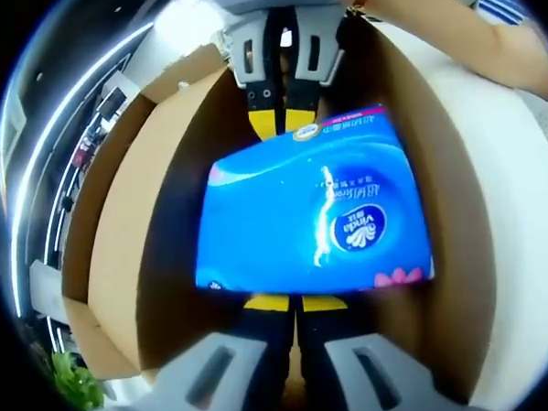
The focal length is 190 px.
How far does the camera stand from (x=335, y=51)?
0.089m

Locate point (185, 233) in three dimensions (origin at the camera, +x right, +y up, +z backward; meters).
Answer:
(-0.063, -0.020, -0.124)

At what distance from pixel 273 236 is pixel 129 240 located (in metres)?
0.107

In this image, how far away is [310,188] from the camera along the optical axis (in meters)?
0.092

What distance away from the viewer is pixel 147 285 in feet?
0.307

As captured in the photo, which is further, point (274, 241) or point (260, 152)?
point (260, 152)

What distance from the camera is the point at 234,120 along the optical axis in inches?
6.89

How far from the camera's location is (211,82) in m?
0.159

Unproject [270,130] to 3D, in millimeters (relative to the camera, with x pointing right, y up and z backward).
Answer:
(-3, 53, -129)

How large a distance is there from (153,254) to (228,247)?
2.04 inches

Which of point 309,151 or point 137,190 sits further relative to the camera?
point 137,190

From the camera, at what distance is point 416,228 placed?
0.202 ft

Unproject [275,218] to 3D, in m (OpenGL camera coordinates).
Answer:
(0.001, -0.006, -0.096)

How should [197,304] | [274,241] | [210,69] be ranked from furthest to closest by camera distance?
1. [210,69]
2. [197,304]
3. [274,241]

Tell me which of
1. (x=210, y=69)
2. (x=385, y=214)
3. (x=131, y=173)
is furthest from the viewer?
(x=210, y=69)

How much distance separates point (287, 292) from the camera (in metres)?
0.082

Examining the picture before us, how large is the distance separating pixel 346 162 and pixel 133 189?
0.546 ft

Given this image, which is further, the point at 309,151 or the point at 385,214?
the point at 309,151

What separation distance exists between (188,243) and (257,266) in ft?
0.202

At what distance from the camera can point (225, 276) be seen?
100 mm

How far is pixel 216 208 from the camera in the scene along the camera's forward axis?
122mm

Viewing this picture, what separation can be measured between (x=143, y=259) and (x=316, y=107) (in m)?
0.149

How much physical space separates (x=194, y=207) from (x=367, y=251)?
0.380 ft
